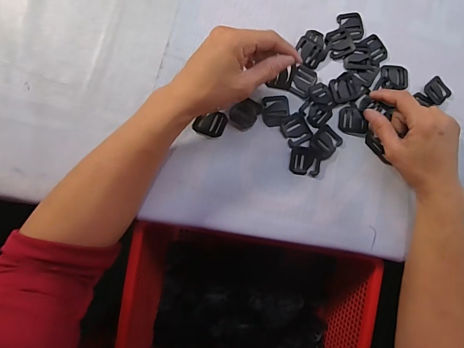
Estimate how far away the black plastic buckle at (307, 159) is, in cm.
37.7
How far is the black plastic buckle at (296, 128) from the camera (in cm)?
38.1
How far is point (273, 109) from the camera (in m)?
0.379
